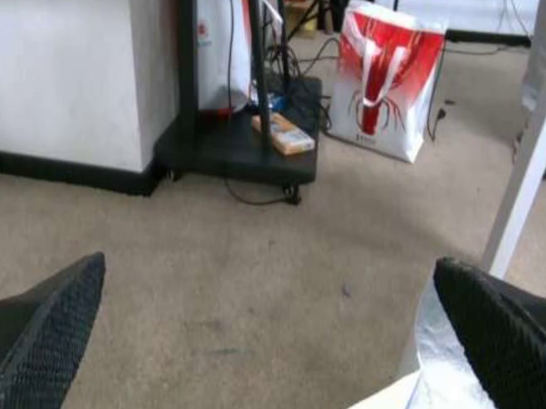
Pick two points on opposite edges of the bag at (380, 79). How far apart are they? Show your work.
Actual size ≈ 27.8 cm
Edges: (337, 70), (433, 91)
Size in the image = √((433 − 337)² + (91 − 70)²) = 98 px
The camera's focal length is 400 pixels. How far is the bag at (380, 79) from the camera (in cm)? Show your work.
Depth = focal length × actual size ÷ size in the image = 400 × 27.8 ÷ 98 = 113.5 cm
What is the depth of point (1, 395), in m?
0.07
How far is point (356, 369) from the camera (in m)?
0.66
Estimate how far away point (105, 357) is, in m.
0.66
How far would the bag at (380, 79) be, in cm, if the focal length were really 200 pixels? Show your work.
Depth = focal length × actual size ÷ size in the image = 200 × 27.8 ÷ 98 = 56.7 cm
